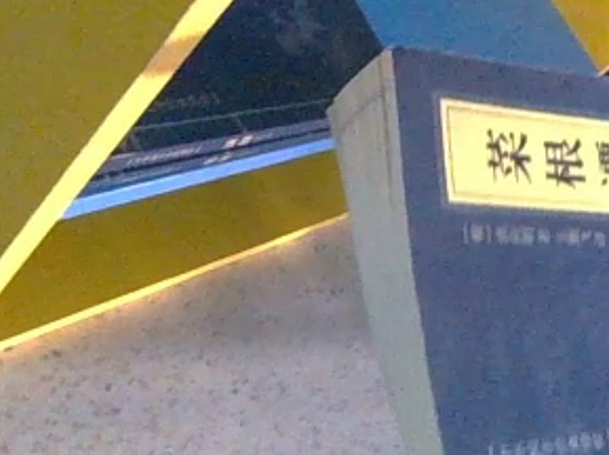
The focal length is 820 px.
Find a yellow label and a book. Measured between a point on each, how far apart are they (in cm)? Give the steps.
Yellow label: pixel (519, 159), depth ~ 24.1 cm
Book: pixel (584, 247), depth ~ 24.9 cm
Offset across the image ~ 3.3 cm
Depth offset = 24.9 - 24.1 = 0.8 cm
Straight-line distance = sqrt(offset across the image**2 + depth offset**2) = sqrt(3.3**2 + 0.8**2) = 3.4 cm
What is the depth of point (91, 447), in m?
0.38
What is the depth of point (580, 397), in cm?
23.5
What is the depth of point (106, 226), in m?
0.43
